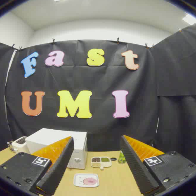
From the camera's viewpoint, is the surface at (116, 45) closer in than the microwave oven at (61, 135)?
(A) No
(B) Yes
(A)
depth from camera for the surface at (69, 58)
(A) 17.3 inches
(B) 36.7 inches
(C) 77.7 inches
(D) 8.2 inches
(B)
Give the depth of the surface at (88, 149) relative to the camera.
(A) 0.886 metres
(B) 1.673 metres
(A)
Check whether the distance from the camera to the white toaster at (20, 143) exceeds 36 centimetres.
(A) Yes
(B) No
(A)
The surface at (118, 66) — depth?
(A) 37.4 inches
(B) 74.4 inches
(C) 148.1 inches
(A)
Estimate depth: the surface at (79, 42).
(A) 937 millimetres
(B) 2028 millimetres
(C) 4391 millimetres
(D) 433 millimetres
(A)
